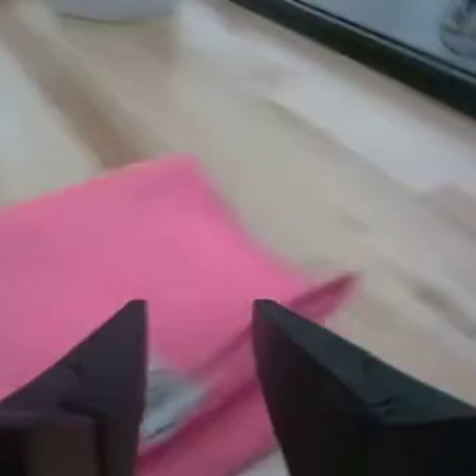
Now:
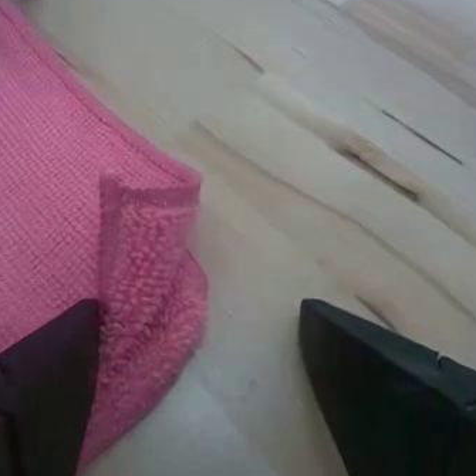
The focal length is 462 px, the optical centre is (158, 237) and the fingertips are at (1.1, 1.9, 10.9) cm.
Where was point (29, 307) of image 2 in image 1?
[206, 347]
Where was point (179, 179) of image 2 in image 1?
[323, 280]
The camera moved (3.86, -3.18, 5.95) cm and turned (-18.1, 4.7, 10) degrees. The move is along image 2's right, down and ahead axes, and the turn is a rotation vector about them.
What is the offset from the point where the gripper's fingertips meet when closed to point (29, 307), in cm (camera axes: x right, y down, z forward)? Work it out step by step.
Same point in image 1: (206, 347)
Lens distortion: small
Corrected for the turn = (206, 347) rotated by (18.1, -4.7, -10) degrees = (172, 193)
Parallax in x = 172 - 29 = 143 px
Pixels from centre = 172 - 158 = 14 px
Depth = (focal length * move right - pixels from centre * move ahead) / parallax = (462 * 3.86 - 14 * 5.95) / 143 = (1783.32 - 83.3) / 143 = 1700.02 / 143 = 11.9 cm
Right of the camera = (x - centre x) * depth / focal length = (29 - 158) * 11.9 / 462 = -3.3 cm
Down from the camera = (y - centre y) * depth / focal length = (307 - 237) * 11.9 / 462 = 1.8 cm
From the fingertips = (right, down, depth) - fingertips = (-3.3, 1.8, 11.9) - (1.1, 1.9, 10.9) = (-4.4, -0.1, 1.0) cm
Between the fingers? maybe
